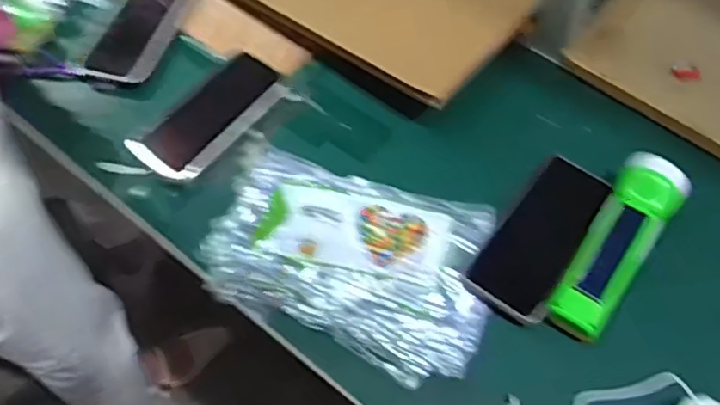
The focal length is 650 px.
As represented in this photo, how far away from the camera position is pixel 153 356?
4.195ft

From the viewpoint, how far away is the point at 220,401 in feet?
3.976

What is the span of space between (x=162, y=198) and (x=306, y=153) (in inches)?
5.57

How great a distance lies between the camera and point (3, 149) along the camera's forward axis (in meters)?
0.682

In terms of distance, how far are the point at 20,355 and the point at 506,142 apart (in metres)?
0.639

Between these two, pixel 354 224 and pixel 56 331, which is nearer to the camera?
pixel 354 224

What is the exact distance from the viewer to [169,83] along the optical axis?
0.692 m

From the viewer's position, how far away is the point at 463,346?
52.3cm

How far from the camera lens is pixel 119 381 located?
1007 millimetres

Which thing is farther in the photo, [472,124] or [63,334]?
[63,334]

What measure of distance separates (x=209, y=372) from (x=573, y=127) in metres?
0.861

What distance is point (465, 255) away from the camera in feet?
1.813

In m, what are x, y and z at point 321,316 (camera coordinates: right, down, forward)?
(-0.031, 0.095, 0.547)

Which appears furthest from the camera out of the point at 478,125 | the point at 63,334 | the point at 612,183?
the point at 63,334

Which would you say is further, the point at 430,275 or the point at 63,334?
the point at 63,334

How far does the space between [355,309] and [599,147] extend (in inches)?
10.85

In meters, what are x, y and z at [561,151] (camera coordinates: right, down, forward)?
(0.196, -0.050, 0.615)

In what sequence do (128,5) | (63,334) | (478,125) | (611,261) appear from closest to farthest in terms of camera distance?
(611,261), (478,125), (128,5), (63,334)

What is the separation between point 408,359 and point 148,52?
16.69 inches

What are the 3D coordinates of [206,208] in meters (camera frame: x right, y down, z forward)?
(-0.139, 0.006, 0.616)

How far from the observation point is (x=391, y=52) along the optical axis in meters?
0.727

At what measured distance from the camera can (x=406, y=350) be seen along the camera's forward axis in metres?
0.528

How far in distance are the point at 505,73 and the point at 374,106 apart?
0.138m
